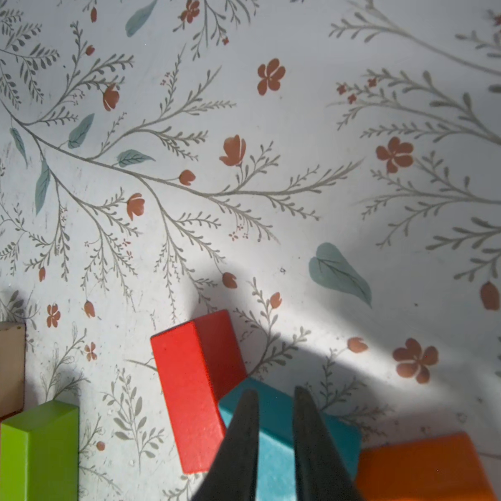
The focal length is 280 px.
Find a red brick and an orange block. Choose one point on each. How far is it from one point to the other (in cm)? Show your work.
Red brick: at (193, 390), depth ≈ 12.1 cm
Orange block: at (423, 469), depth ≈ 9.8 cm
Offset across the image ≈ 8.8 cm
Depth offset = 12.1 − 9.8 = 2.3 cm
Distance = √(offset across the image² + depth offset²) = √(8.8² + 2.3²) = 9.1 cm
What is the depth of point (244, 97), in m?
0.150
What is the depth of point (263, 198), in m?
0.144
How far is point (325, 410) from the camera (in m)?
0.128
